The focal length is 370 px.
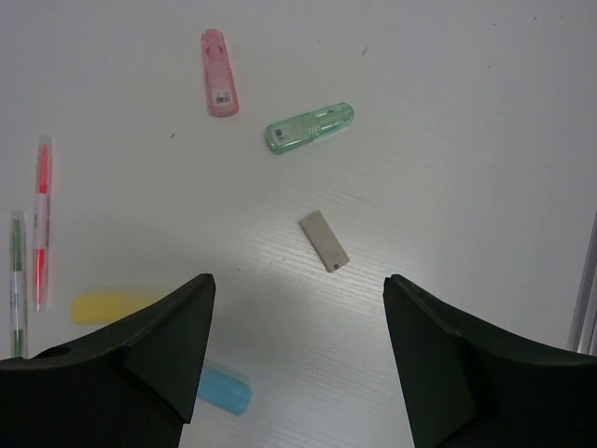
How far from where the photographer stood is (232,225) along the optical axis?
0.327 m

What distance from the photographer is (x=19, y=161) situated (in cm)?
32.0

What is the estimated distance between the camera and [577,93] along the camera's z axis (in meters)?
0.370

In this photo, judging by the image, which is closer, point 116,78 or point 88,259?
point 88,259

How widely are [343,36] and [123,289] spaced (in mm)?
312

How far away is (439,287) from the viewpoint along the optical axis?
1.094 ft

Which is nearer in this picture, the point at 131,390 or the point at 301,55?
the point at 131,390

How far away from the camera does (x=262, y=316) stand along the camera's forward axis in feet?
1.045

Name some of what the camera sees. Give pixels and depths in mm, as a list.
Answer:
- pink pen (41,220): 314 mm
- blue marker (227,389): 299 mm
- pink marker (219,84): 334 mm
- yellow marker (113,305): 304 mm
- mint marker (307,127): 336 mm
- green pen (17,281): 306 mm

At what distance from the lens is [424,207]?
342 millimetres

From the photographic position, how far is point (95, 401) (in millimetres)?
64

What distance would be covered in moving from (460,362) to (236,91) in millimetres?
323

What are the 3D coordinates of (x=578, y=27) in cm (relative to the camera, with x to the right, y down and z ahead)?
(28.6, -21.0, 38.1)

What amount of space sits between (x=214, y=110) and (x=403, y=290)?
27.4 centimetres

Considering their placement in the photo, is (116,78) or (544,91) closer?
(116,78)

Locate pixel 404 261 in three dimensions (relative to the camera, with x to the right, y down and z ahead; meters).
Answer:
(0.090, 0.030, 0.334)

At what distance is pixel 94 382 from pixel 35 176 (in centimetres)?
33.2

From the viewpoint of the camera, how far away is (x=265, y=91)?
1.132ft
